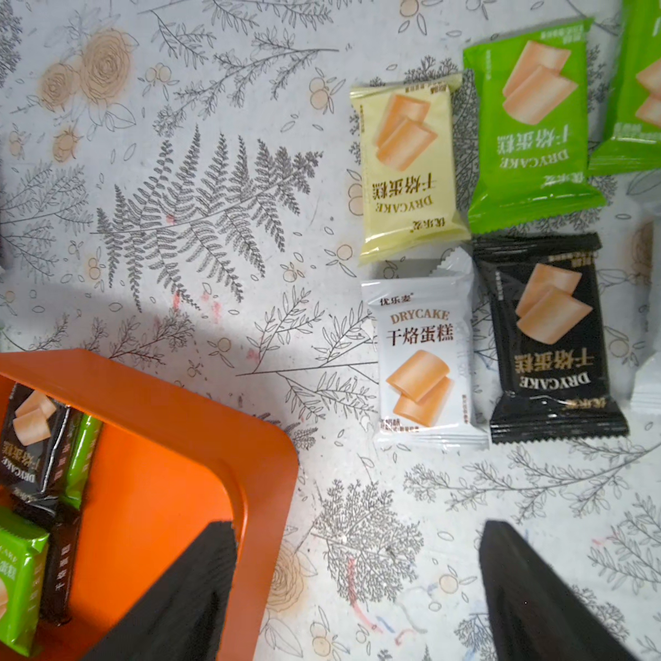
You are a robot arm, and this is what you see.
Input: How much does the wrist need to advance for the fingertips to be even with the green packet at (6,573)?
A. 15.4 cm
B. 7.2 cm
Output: B
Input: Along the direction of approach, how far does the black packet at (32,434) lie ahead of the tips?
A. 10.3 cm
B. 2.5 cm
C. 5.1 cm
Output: A
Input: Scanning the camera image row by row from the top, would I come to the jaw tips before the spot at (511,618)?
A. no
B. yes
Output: B
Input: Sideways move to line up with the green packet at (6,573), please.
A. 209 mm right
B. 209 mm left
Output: B
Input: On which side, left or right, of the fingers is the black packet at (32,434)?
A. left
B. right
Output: A
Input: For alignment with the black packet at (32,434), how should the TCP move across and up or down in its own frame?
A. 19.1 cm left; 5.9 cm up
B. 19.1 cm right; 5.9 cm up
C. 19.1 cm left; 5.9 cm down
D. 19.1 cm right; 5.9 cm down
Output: C
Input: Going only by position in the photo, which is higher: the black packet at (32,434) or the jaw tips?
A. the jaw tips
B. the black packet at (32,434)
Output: B
